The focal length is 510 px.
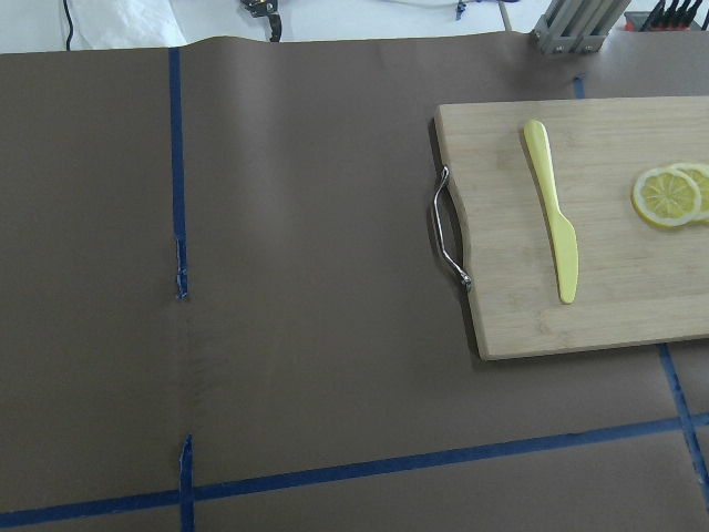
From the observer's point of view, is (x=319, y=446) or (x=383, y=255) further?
(x=383, y=255)

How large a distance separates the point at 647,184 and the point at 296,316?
345 millimetres

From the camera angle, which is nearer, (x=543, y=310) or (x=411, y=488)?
(x=411, y=488)

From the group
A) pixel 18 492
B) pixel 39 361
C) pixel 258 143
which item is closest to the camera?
pixel 18 492

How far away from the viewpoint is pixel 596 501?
399mm

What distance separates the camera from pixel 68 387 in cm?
38.8

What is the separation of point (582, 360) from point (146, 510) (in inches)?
14.18

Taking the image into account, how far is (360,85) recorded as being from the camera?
0.50 m

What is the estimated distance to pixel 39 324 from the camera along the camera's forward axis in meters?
0.40

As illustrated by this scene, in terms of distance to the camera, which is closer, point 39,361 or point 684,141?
point 39,361

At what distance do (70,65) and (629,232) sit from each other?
1.757ft

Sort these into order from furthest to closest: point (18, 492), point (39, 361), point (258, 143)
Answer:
point (258, 143), point (39, 361), point (18, 492)

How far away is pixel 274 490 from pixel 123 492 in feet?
0.35

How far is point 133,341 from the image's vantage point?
0.40 metres

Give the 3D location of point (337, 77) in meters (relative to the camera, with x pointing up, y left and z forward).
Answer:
(0.186, 0.017, 0.501)

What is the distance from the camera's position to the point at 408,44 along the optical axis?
1.716 feet

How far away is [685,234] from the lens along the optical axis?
467 millimetres

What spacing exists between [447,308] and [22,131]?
402 millimetres

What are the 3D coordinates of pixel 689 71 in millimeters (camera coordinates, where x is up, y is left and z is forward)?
(211, -359, 548)

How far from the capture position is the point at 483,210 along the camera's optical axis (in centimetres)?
45.6

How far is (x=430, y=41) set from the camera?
527 millimetres

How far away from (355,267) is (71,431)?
250 millimetres

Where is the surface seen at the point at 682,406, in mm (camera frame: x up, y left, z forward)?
(-116, -275, 429)
